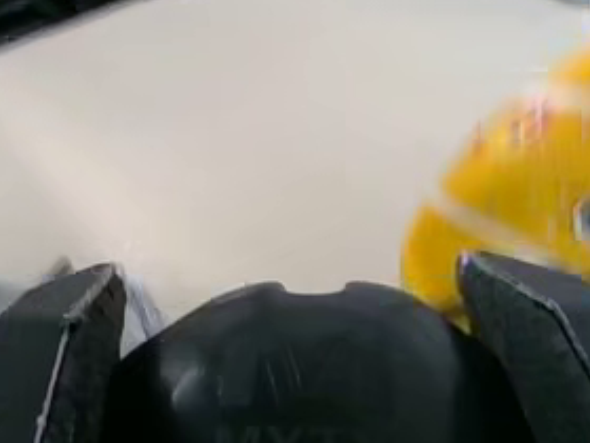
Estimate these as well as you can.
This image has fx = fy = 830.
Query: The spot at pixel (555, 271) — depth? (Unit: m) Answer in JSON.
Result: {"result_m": 0.086}
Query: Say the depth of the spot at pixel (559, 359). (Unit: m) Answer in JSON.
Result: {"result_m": 0.074}
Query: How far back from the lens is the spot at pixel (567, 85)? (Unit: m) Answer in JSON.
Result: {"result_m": 0.288}
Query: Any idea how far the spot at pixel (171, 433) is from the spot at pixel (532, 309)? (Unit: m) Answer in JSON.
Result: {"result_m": 0.036}
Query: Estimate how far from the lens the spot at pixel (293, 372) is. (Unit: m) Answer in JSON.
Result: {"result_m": 0.078}
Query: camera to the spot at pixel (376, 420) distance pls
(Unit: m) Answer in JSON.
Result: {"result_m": 0.074}
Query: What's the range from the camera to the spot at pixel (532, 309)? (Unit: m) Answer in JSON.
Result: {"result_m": 0.080}
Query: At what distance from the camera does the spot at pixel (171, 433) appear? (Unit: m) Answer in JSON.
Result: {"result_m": 0.076}
